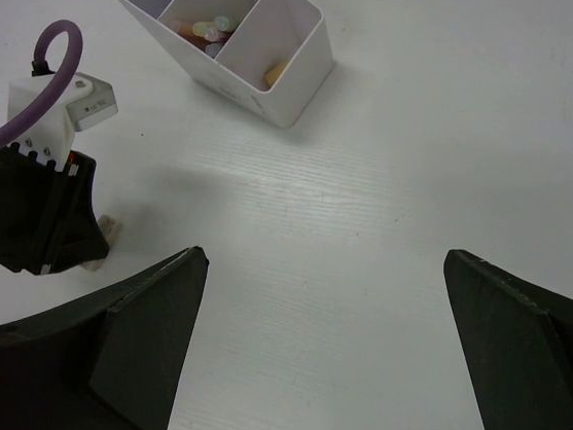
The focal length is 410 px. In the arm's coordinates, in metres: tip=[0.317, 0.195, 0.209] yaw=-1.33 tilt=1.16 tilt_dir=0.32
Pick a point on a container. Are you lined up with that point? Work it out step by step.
Container: at (301, 67)
Spot straight below the gripper: (370, 296)
Error right in the image ≈ -0.049 m
Error up in the image ≈ 0.195 m
Image right, in the arm's axes = (cos(yaw), sin(yaw)) = (cos(-1.33), sin(-1.33)) = (0.238, -0.971)
Image up, in the arm's axes = (-sin(yaw), cos(yaw)) = (0.971, 0.238)
Move = error right * image right + error up * image up = -0.049 * (0.238, -0.971) + 0.195 * (0.971, 0.238) = (0.178, 0.094) m
Target = tip + move = (0.317, 0.195) + (0.178, 0.094) = (0.495, 0.289) m
Length of the move = sqrt(0.178^2 + 0.094^2) = 0.201 m
Lined up (within 0.02 m)? 0.201 >= 0.02, so no
